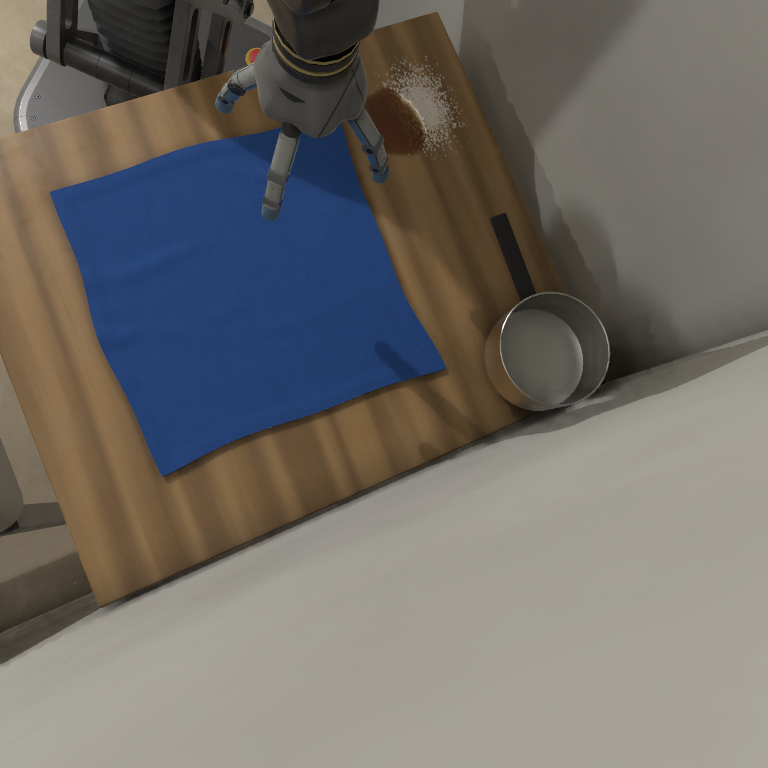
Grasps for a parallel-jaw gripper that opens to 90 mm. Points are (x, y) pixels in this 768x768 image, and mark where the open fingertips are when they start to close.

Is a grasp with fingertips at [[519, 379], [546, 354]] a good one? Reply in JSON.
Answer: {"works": false, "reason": "misses"}

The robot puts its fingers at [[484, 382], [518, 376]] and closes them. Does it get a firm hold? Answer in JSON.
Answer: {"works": false, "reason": "off_balance"}

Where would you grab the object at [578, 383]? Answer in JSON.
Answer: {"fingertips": [[479, 348], [504, 349]]}

